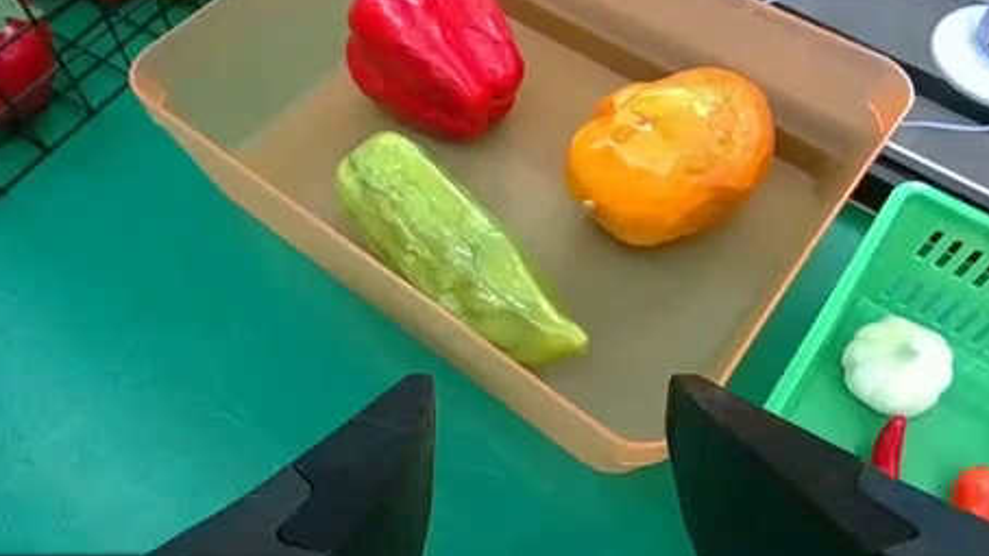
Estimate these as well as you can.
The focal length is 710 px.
Input: From the spot where the gripper fingertips meet, where is the red pepper? I want three numbers in cm, along the camera axes x right, y down, z forward.
Output: -3.7, -12.1, 18.7
Input: camera frame (x right, y down, z forward): where is the green cucumber relative to the fingertip point, in cm?
Output: -2.6, -3.4, 14.6
